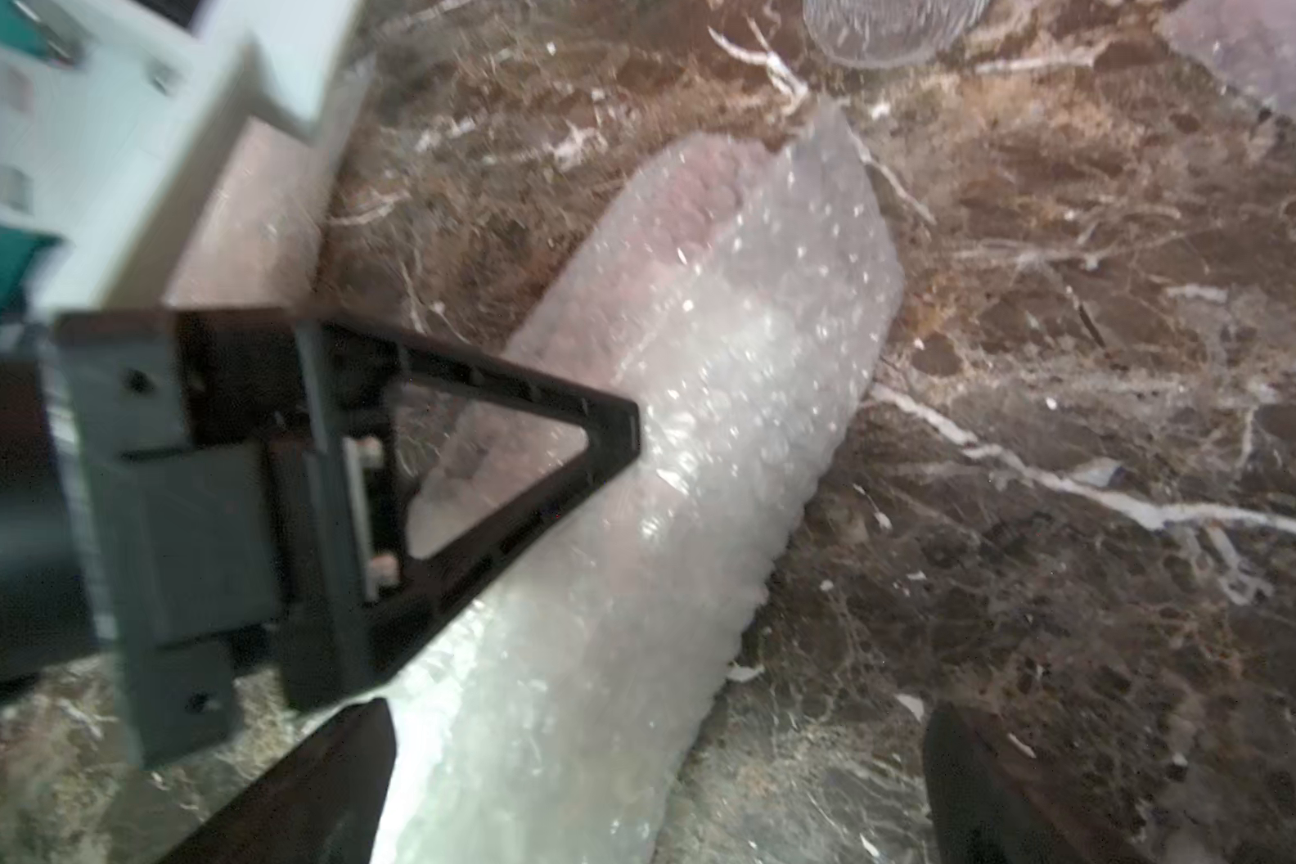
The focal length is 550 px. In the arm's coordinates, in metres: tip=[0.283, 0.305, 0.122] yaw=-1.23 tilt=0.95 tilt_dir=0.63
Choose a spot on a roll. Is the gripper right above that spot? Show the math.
Roll: at (642, 508)
Where the gripper would land: (771, 711)
Offset right in the picture ≈ -0.013 m
Offset up in the picture ≈ 0.044 m
Picture right, in the arm's axes = (cos(yaw), sin(yaw)) = (cos(-1.23), sin(-1.23)) = (0.334, -0.942)
Picture up, in the arm's axes = (-sin(yaw), cos(yaw)) = (0.942, 0.334)
Move = offset right × picture right + offset up × picture up = -0.013 × (0.334, -0.942) + 0.044 × (0.942, 0.334) = (0.037, 0.027) m
Goal = tip + move = (0.283, 0.305) + (0.037, 0.027) = (0.320, 0.332) m
Distance to move = √(0.037² + 0.027²) = 0.046 m
Lined up (within 0.02 m)? 0.046 ≥ 0.02, so no
